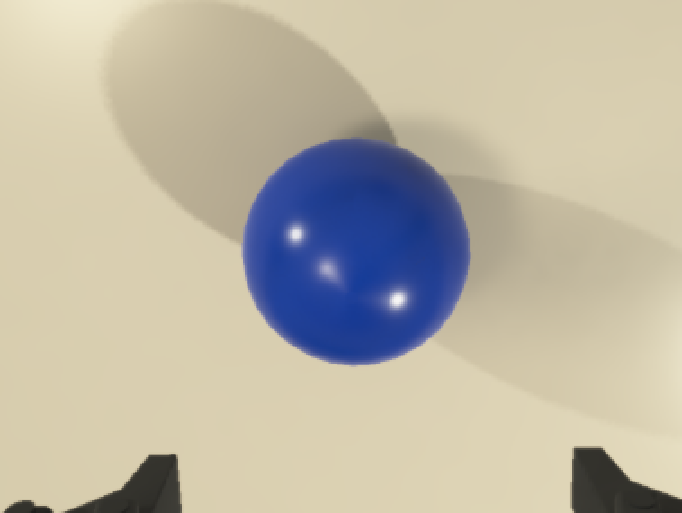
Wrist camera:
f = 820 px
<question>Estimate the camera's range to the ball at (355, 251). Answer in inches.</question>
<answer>~8.2 inches</answer>
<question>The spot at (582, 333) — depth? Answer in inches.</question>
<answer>~11.2 inches</answer>
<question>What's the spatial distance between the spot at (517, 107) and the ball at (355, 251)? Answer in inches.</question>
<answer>~3.3 inches</answer>
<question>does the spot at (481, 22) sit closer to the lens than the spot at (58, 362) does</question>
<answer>yes</answer>
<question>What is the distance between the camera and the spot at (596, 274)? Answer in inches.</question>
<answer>~10.9 inches</answer>
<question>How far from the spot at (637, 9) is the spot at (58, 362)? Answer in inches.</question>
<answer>~9.0 inches</answer>
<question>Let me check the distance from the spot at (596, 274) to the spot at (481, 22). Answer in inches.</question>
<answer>~3.7 inches</answer>
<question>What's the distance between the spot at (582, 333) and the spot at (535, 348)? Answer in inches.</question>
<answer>~0.7 inches</answer>
